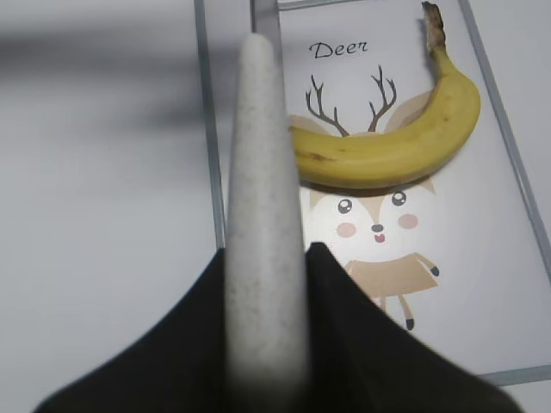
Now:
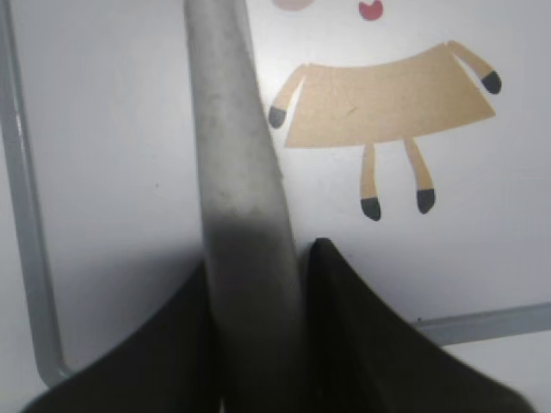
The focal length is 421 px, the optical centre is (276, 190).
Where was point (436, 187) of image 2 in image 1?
[414, 318]
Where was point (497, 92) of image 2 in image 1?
[437, 275]
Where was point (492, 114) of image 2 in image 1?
[437, 285]
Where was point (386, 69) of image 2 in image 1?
[388, 263]
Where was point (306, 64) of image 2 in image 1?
[352, 260]
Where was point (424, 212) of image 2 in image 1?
[409, 329]
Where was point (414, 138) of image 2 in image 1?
[403, 295]
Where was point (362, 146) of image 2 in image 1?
[379, 297]
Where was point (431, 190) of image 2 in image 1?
[412, 319]
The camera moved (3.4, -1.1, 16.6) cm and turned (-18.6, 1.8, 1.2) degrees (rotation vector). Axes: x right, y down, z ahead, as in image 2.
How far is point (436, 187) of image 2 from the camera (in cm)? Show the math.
In image 1: (414, 318)
Lens distortion: small
With the camera's turn undone = (414, 318) rotated by (18.6, -1.8, -1.2) degrees = (395, 174)
Shift in x = 395 − 436 = -41 px
Pixels from centre = 395 − 276 = 119 px
Depth = (focal length × move right − pixels from centre × move ahead) ÷ shift = (421 × 3.4 − 119 × 16.6) ÷ (-41) = (1431.4 − 1975.4) ÷ (-41) = -544 ÷ (-41) = 13.3 cm
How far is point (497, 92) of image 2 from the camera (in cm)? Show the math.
In image 1: (437, 275)
Lens distortion: small
With the camera's turn undone = (437, 275) rotated by (18.6, -1.8, -1.2) degrees = (421, 134)
Shift in x = 421 − 497 = -76 px
Pixels from centre = 421 − 276 = 145 px
Depth = (focal length × move right − pixels from centre × move ahead) ÷ shift = (421 × 3.4 − 145 × 16.6) ÷ (-76) = (1431.4 − 2407) ÷ (-76) = -975.6 ÷ (-76) = 12.8 cm
